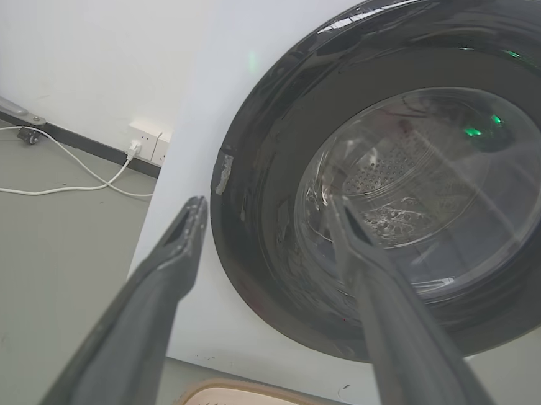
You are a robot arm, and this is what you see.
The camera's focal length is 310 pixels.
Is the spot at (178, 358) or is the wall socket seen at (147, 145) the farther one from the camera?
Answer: The wall socket seen at (147, 145).
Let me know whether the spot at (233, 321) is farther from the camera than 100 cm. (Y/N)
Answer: N.
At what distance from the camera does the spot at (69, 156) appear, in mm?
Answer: 994 mm.
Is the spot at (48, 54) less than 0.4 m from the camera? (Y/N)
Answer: N.
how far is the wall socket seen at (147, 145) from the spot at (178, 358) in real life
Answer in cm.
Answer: 69.9 cm.
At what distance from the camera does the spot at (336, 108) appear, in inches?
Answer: 11.6 in.
